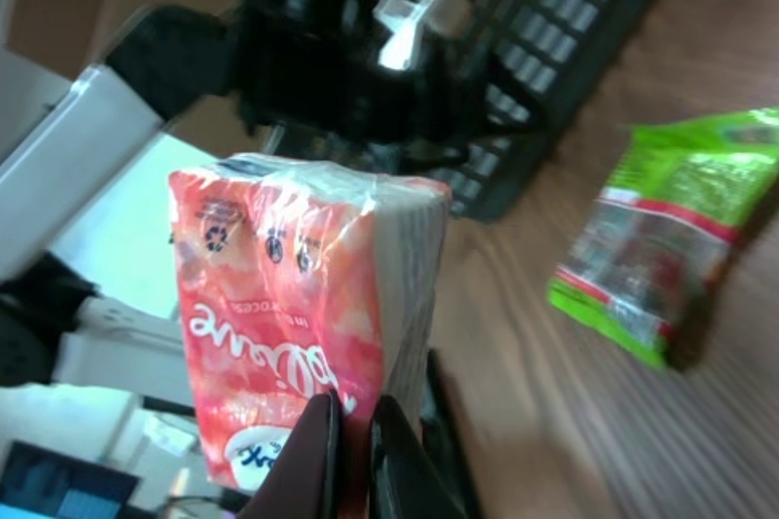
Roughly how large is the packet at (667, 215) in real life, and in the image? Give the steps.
Physical size ~ 17.1 cm
Opposite edges: (598, 329), (729, 114)
Size in the image = sqrt((729 - 598)**2 + (329 - 114)**2) = 252 px
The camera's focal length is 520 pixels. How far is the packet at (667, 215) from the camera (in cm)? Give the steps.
Depth = focal length * physical size / size in the image = 520 * 17.1 / 252 = 35.3 cm
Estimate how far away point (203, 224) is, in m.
0.107
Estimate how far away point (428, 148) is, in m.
0.363
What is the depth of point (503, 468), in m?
0.435
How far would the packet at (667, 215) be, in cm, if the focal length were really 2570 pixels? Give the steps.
Depth = focal length * physical size / size in the image = 2570 * 17.1 / 252 = 174.4 cm
